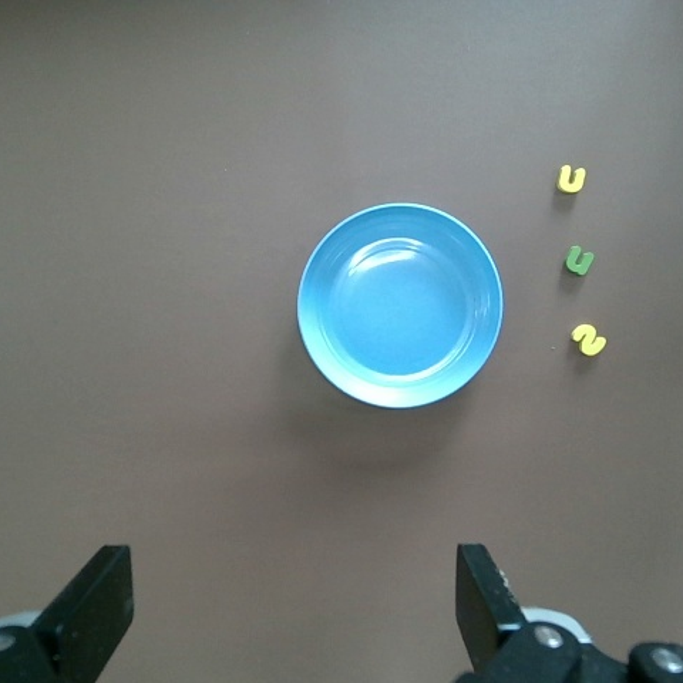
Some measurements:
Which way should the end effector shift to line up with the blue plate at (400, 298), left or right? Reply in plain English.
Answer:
Confirmed: right.
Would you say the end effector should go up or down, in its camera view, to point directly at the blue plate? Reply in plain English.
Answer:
The answer is up.
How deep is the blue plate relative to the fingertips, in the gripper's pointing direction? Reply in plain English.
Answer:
39.3 centimetres.
